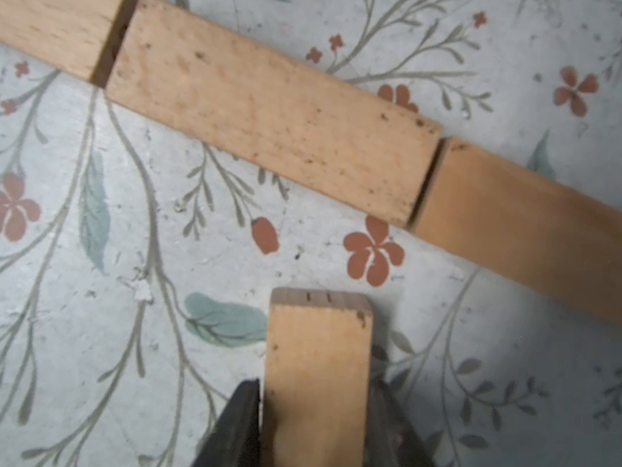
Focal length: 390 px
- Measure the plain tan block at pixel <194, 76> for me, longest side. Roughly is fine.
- 8 centimeters
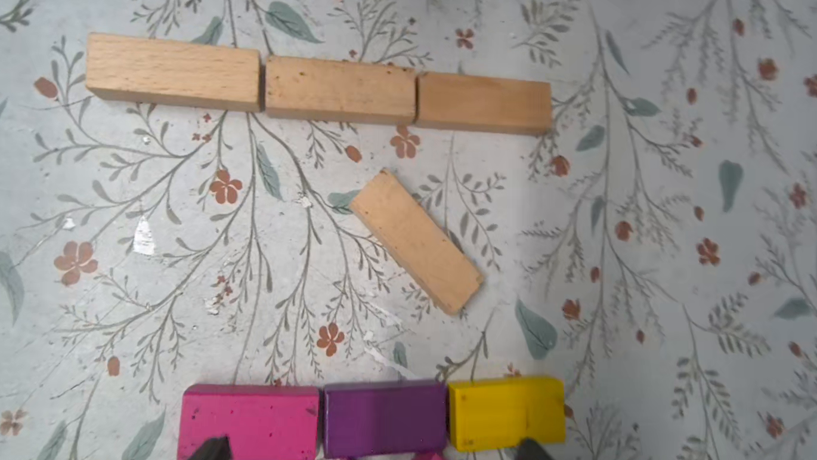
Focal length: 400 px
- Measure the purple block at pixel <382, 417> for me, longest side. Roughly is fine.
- 6 centimeters
